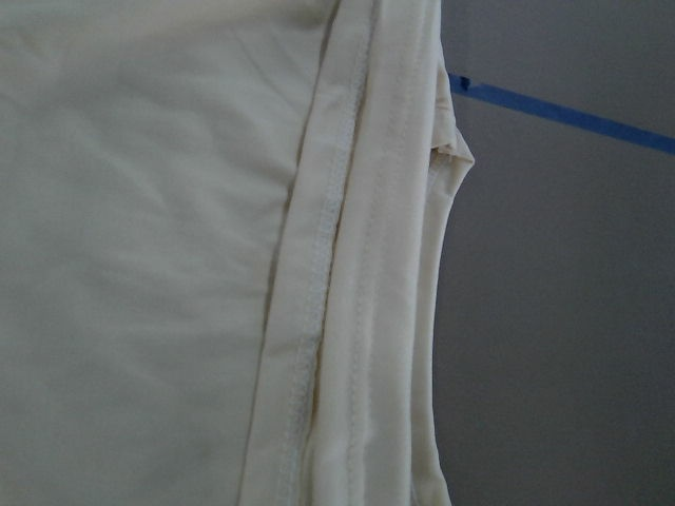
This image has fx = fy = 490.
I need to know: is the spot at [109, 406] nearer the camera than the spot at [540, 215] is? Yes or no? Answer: yes
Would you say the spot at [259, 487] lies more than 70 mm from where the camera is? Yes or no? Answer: yes
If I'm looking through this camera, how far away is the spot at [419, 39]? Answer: 221 mm
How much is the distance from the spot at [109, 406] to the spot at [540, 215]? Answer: 196 mm
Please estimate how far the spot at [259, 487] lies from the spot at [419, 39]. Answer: 195 mm
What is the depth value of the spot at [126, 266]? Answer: 165 mm
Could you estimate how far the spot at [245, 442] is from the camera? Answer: 165 mm
